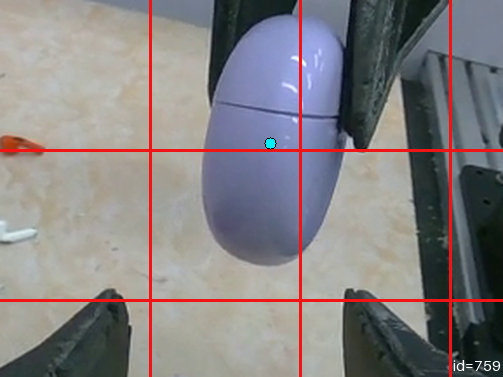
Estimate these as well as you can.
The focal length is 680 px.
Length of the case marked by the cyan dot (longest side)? Around 4.6 cm
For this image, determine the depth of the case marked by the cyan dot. Around 11.5 cm
